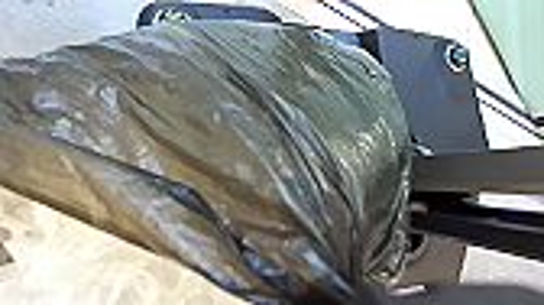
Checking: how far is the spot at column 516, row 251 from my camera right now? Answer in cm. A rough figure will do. 20 cm from the camera.
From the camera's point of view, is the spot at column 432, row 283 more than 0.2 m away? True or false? True.
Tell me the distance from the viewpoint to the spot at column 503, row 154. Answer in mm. I'd say 200 mm.
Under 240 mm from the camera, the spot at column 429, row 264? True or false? False.
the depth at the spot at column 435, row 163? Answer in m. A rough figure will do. Its depth is about 0.24 m.
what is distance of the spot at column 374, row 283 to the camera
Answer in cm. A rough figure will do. Roughly 13 cm.
